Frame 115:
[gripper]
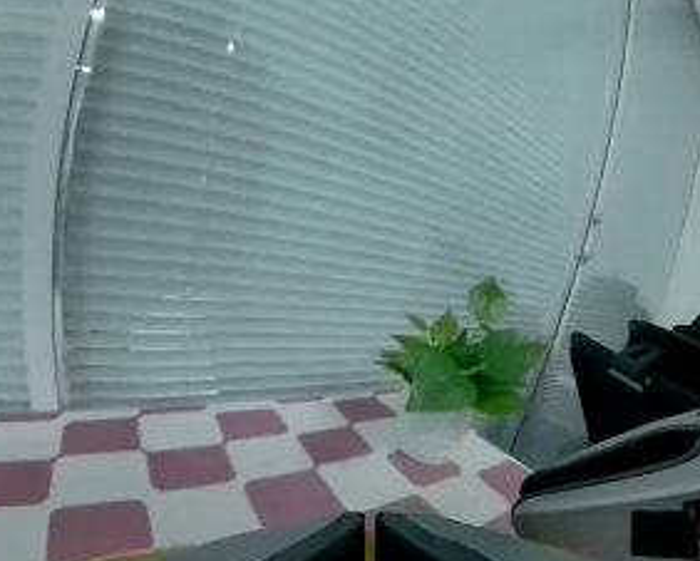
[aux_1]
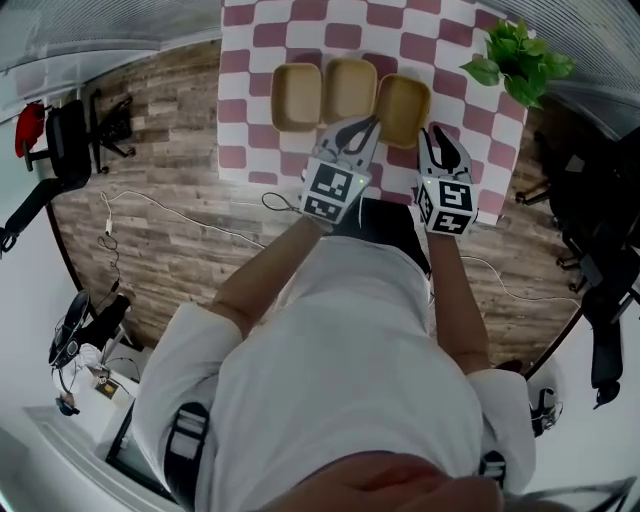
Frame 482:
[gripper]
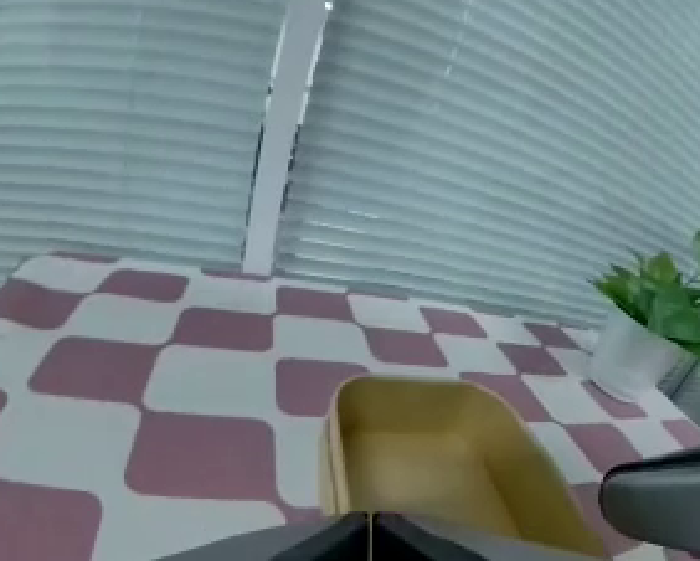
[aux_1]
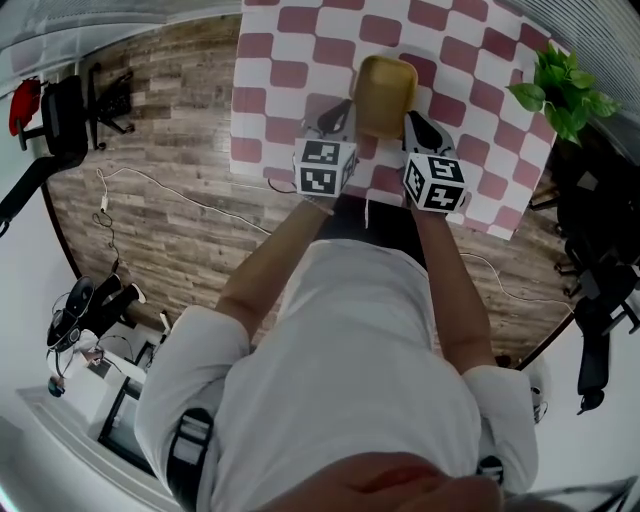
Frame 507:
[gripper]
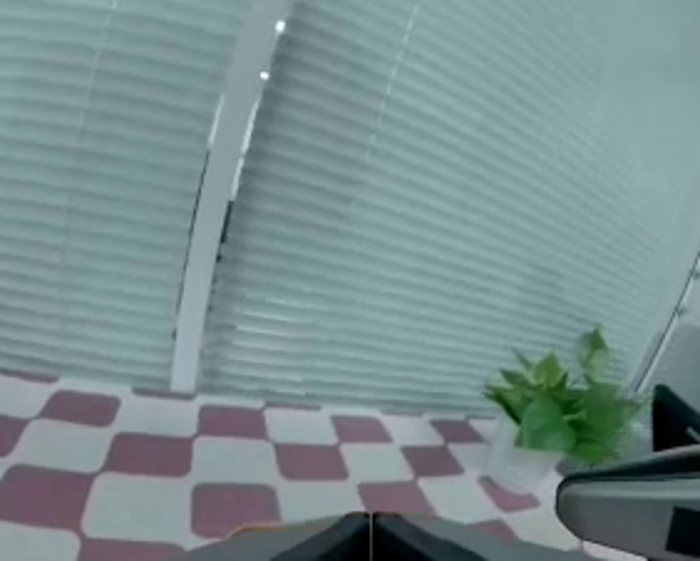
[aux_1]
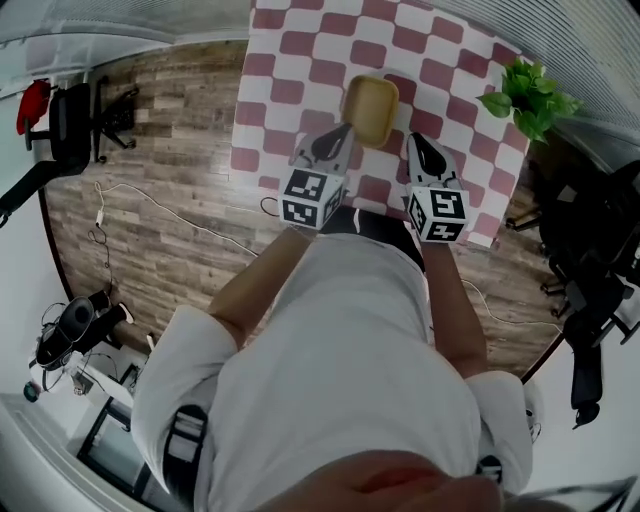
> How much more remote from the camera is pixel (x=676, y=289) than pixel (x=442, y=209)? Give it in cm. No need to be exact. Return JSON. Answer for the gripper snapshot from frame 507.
{"answer_cm": 25}
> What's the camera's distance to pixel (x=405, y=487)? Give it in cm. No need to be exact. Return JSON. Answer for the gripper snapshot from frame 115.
{"answer_cm": 36}
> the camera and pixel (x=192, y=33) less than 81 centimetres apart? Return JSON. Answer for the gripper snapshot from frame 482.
{"answer": true}
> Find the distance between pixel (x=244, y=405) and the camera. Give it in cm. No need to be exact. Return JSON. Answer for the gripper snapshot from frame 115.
{"answer_cm": 47}
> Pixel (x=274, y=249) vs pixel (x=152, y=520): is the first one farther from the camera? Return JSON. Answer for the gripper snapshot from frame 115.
{"answer": true}
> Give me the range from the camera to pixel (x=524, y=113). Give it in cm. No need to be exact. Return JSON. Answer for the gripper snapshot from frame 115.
{"answer_cm": 68}
